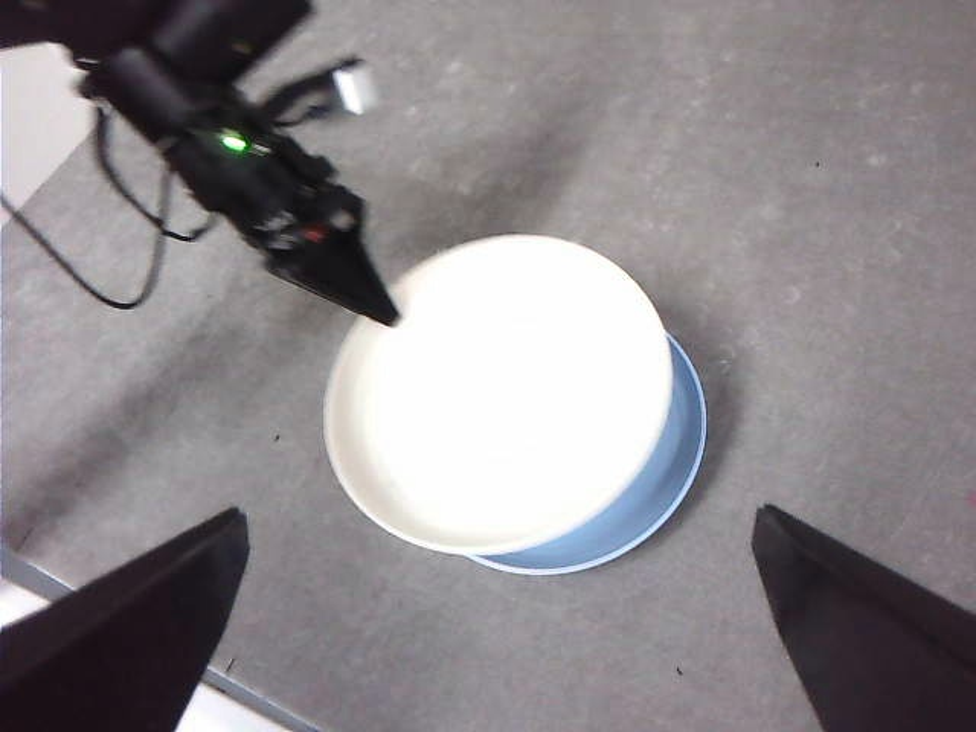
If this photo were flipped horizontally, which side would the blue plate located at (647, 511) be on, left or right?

Left.

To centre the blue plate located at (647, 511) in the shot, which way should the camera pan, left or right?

Right.

